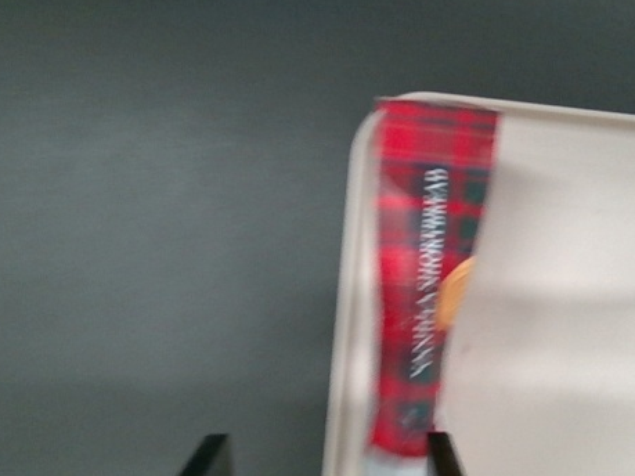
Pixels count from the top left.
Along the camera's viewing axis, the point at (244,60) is 267 mm out.
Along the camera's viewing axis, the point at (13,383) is 274 mm out.
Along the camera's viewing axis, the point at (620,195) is 259 mm out.
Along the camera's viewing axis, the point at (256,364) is 269 mm out.
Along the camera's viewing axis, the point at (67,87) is 271 mm out.
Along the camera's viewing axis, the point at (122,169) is 270 mm out.
